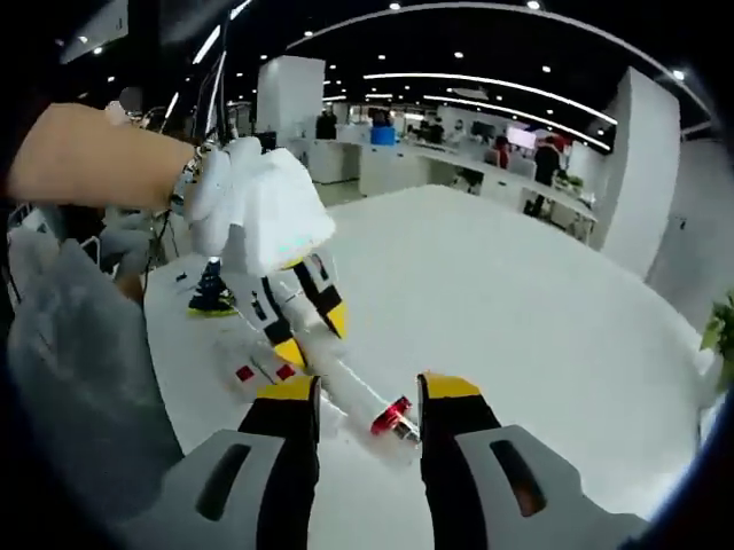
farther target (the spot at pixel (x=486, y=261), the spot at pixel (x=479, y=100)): spot at pixel (x=479, y=100)
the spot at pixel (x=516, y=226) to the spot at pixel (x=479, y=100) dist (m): 5.388
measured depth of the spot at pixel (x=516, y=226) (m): 0.715
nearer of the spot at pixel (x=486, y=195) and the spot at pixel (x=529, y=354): spot at pixel (x=529, y=354)
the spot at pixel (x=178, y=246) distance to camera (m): 1.398
